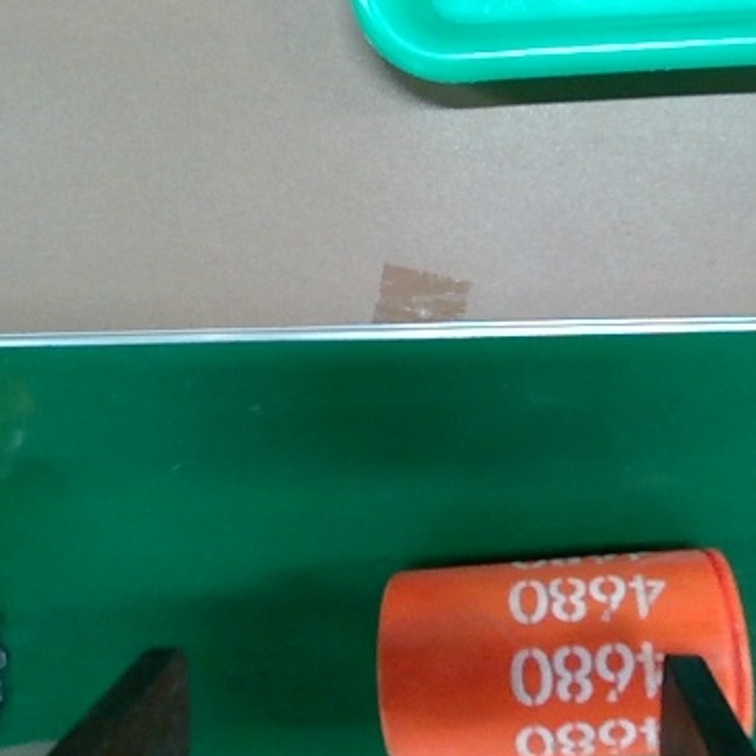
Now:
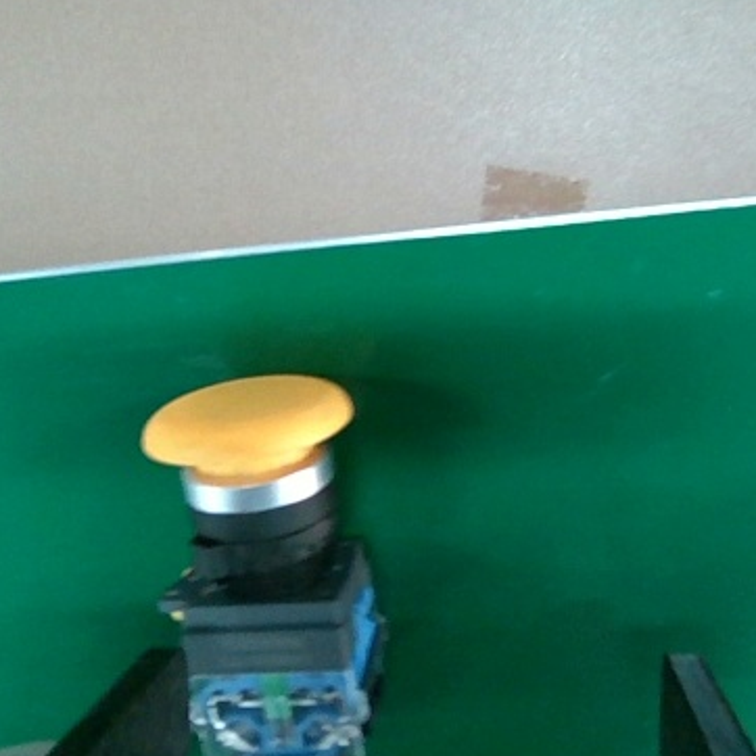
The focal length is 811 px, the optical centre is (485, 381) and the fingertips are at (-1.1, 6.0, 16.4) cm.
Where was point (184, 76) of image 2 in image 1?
[131, 168]
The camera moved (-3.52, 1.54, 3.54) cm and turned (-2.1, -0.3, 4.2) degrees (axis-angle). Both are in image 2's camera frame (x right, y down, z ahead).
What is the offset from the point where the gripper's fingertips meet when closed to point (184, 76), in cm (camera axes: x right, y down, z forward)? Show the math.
Same point in image 1: (131, 168)
Lens distortion: small
Without the rotation = (131, 168) rotated by (2.1, 0.3, -4.2) degrees = (117, 163)
Disparity in y = 163 - 76 = 87 px
Pixels from centre = 163 - 381 = -218 px
Depth = (focal length * move down - pixels from centre * move ahead) / disparity = (811 * 1.54 - (-218) * 3.54) / 87 = (1248.94 - (-771.72)) / 87 = 2020.66 / 87 = 23.2 cm
Right of the camera = (x - centre x) * depth / focal length = (184 - 485) * 23.2 / 811 = -8.6 cm
Down from the camera = (y - centre y) * depth / focal length = (76 - 381) * 23.2 / 811 = -8.7 cm
Offset = (right, down, depth) - fingertips = (-8.6, -8.7, 23.2) - (-1.1, 6.0, 16.4) = (-7.5, -14.7, 6.8) cm
Is that point where the fingertips would close? no
